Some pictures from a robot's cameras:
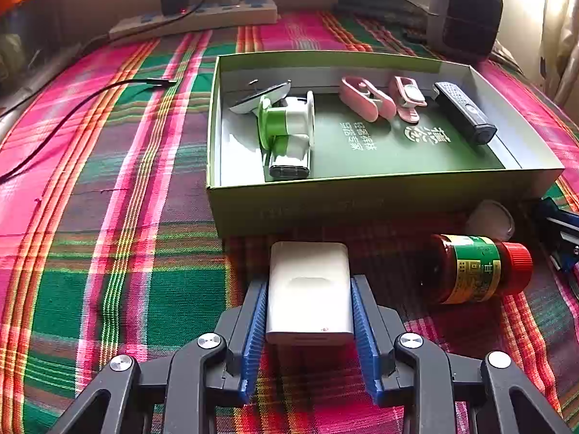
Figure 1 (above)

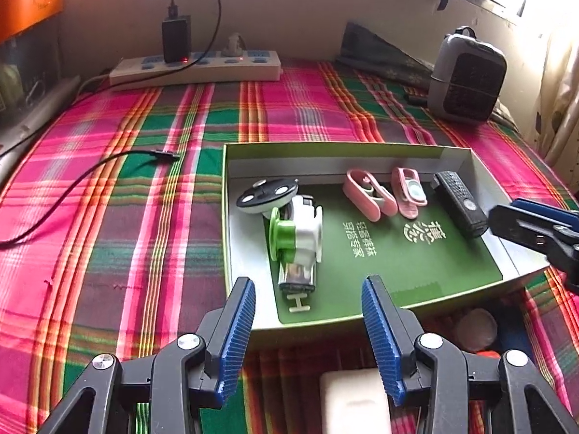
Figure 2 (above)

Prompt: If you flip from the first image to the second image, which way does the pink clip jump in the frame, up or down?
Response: down

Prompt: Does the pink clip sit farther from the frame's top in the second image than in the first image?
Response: yes

